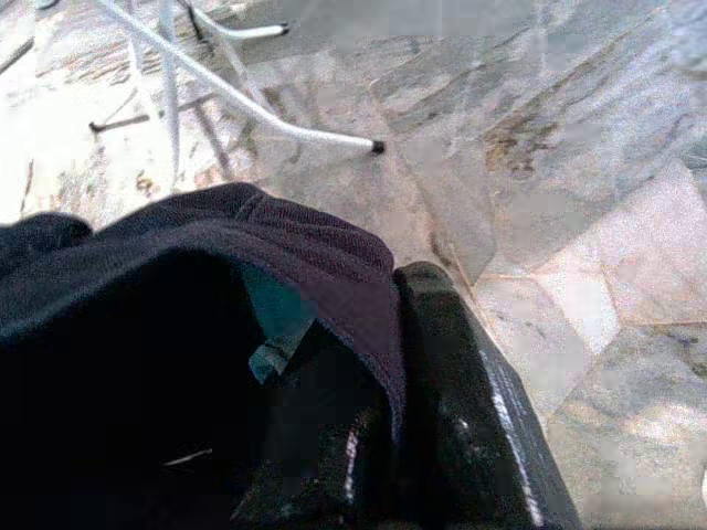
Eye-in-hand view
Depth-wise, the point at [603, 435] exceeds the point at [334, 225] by 60cm.
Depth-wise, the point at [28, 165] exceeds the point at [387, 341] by 110cm.
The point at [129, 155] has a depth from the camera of 112cm.
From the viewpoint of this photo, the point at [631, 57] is 103cm away.
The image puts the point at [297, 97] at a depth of 112cm.
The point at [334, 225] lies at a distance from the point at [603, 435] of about 76cm.
